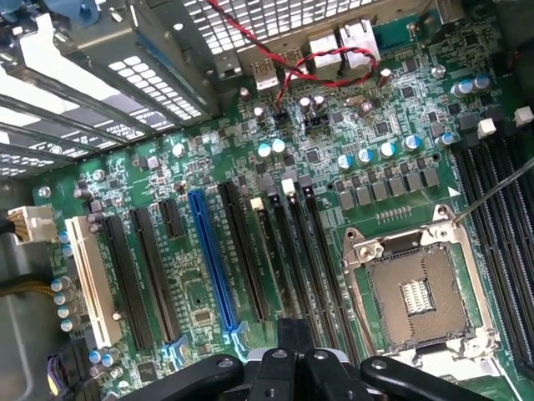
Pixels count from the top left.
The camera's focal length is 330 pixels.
In reality, the square processor socket is 49 mm wide.
